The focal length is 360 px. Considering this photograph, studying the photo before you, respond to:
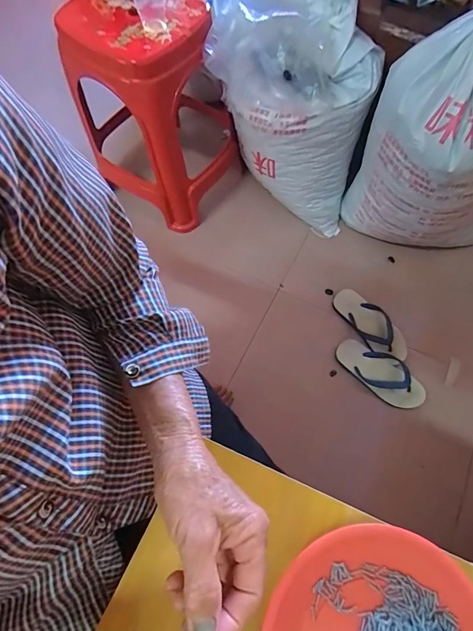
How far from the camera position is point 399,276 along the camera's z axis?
3.191ft

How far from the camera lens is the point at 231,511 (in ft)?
0.831

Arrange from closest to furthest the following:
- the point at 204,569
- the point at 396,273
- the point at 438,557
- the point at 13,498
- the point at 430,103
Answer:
1. the point at 204,569
2. the point at 13,498
3. the point at 438,557
4. the point at 430,103
5. the point at 396,273

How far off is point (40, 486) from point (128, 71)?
2.522ft

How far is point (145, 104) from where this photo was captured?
2.583ft

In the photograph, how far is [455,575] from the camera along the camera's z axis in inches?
11.10

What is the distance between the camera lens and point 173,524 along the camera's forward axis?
0.244 meters

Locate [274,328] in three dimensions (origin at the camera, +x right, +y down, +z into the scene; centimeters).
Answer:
(11.0, 3.7, 98.2)

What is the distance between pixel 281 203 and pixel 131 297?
2.591 ft

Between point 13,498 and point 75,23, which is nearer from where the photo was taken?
point 13,498

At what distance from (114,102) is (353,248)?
2.206 feet

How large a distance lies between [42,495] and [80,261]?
0.563ft

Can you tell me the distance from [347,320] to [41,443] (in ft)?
2.572

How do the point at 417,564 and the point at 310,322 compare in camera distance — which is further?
the point at 310,322

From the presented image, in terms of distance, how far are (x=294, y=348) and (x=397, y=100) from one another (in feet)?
1.982

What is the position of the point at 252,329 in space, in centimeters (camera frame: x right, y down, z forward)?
(5.1, 4.1, 99.8)

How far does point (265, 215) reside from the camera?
3.512 ft

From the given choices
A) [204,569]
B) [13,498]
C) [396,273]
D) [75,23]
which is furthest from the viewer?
[396,273]

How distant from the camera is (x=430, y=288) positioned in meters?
0.950

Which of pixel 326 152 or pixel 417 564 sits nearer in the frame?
pixel 417 564

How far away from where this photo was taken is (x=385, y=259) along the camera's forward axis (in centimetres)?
99.7

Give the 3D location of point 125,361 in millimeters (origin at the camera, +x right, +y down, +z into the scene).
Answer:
(-96, 42, 337)

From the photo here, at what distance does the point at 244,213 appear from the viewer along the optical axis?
108.4cm
